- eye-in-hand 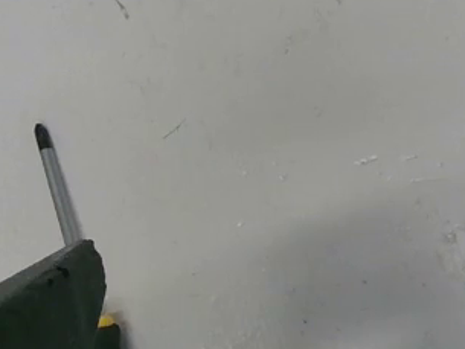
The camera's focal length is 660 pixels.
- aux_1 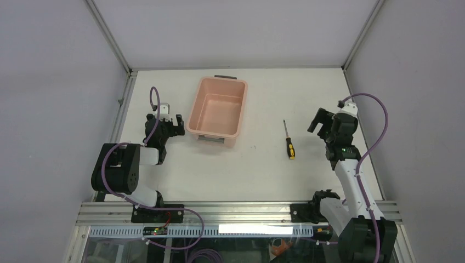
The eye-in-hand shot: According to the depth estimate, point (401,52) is 28 cm from the camera.
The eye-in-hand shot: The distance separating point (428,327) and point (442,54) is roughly 12 cm.
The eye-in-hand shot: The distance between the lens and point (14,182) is 32 cm.
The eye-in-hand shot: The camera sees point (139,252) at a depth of 30 cm.
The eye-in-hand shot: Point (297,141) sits 29 cm from the camera.
